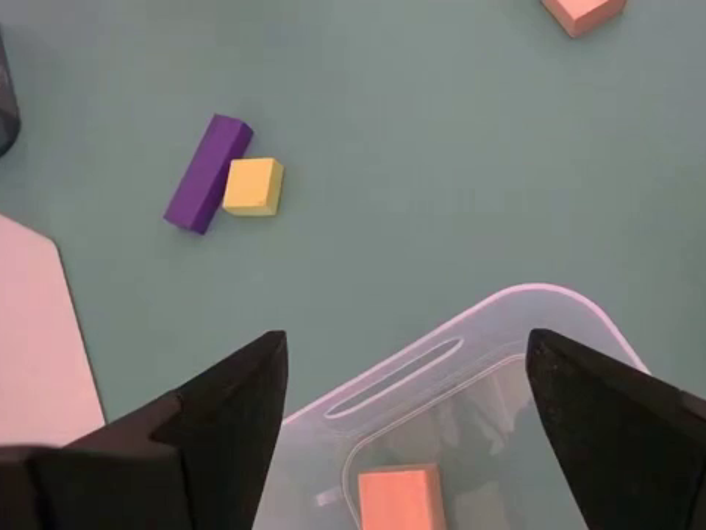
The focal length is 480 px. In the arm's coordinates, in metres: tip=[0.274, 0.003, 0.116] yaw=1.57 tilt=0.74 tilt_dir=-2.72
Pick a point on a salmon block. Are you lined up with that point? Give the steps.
Salmon block: at (400, 498)
Where the gripper would land if lowered straight down: (478, 384)
Offset right in the picture ~ -0.030 m
Offset up in the picture ~ -0.046 m
Picture right, in the arm's axes = (cos(yaw), sin(yaw)) = (cos(1.57), sin(1.57)) = (0.001, 1.000)
Picture up, in the arm's axes = (-sin(yaw), cos(yaw)) = (-1.000, 0.001)
Move = offset right * picture right + offset up * picture up = -0.030 * (0.001, 1.000) + (-0.046) * (-1.000, 0.001) = (0.046, -0.030) m
New position = tip + move = (0.274, 0.003) + (0.046, -0.030) = (0.320, -0.027) m
Length of the move = sqrt(0.046**2 + (-0.030)**2) = 0.055 m
Lined up (within 0.02 m)? 0.055 >= 0.02, so no
